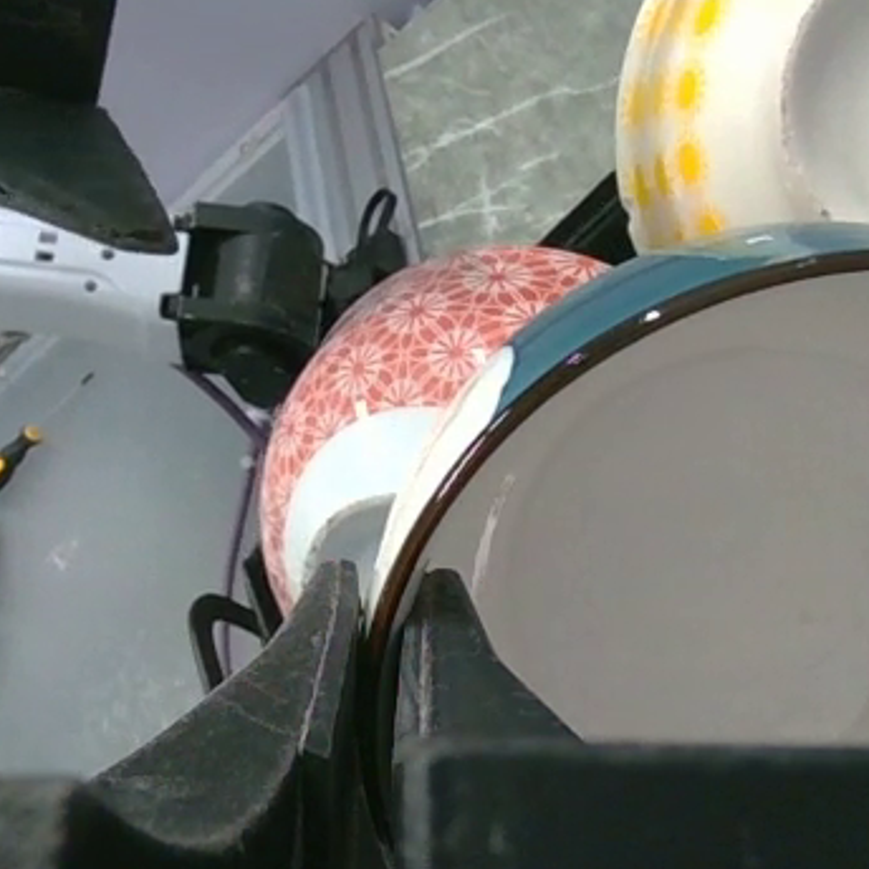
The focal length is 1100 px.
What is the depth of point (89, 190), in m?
0.22
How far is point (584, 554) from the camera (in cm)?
15.8
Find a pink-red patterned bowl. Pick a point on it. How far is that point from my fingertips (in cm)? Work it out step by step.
Where the fingertips would meet: pixel (399, 590), depth ≈ 14.9 cm
Pink-red patterned bowl: pixel (395, 362), depth ≈ 20.8 cm
Ahead = object depth - fingertip depth = 20.8 - 14.9 = 5.9 cm
Right of the fingertips ≈ -0.3 cm
Down from the fingertips ≈ -3.6 cm
Straight-line distance = sqrt(ahead^2 + right^2 + down^2) = sqrt(5.9^2 + (-0.3)^2 + (-3.6)^2) = 6.9 cm
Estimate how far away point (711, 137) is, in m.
0.18
